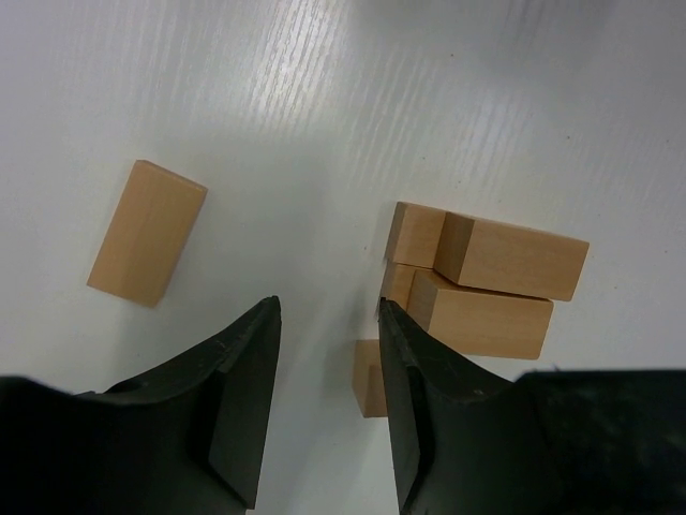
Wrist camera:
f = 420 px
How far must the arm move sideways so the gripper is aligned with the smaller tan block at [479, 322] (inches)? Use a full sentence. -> Compared with the fingertips, the smaller tan block at [479, 322] sits off to the side by 2.2 in right.
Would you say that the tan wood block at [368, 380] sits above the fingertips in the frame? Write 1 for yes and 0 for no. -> 0.
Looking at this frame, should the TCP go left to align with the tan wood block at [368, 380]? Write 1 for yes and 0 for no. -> 0
